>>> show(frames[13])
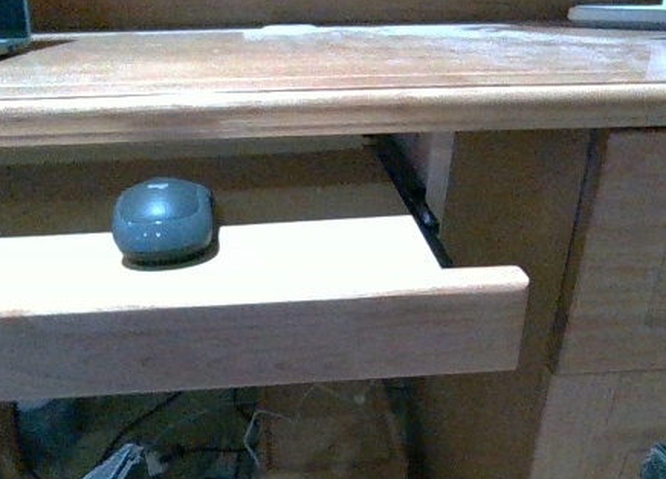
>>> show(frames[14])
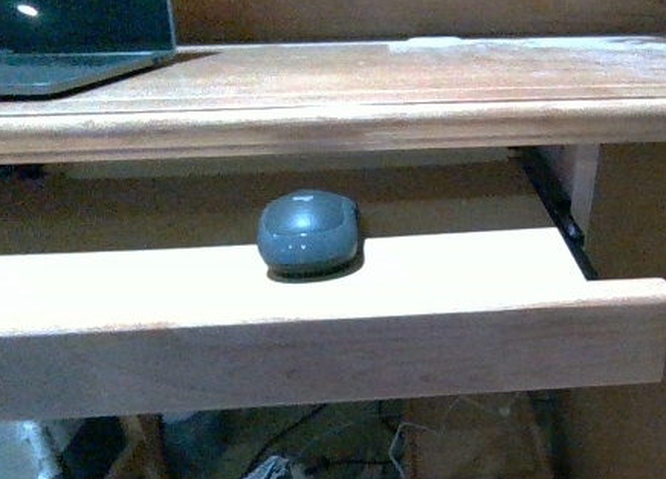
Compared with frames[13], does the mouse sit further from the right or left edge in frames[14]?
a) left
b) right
a
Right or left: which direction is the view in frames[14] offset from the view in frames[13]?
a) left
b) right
a
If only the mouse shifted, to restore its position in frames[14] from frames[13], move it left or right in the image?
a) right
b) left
a
